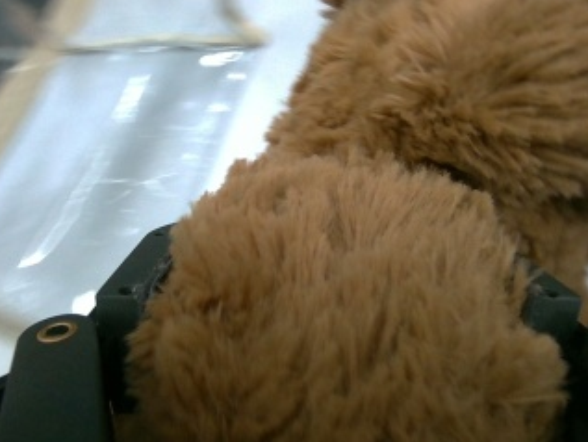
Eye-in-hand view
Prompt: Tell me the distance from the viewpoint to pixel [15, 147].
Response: About 31.9 cm

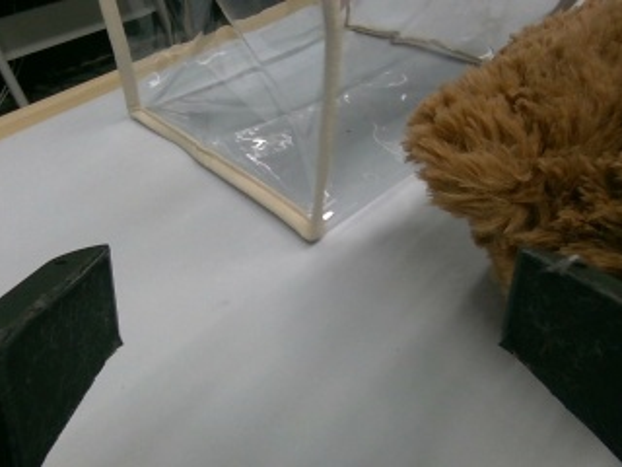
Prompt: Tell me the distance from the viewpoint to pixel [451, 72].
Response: About 35.9 cm

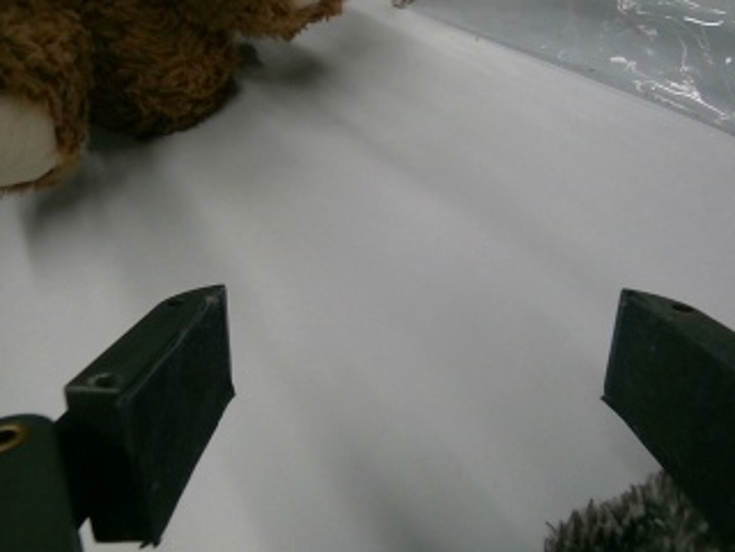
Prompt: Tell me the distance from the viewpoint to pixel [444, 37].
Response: About 29.9 cm

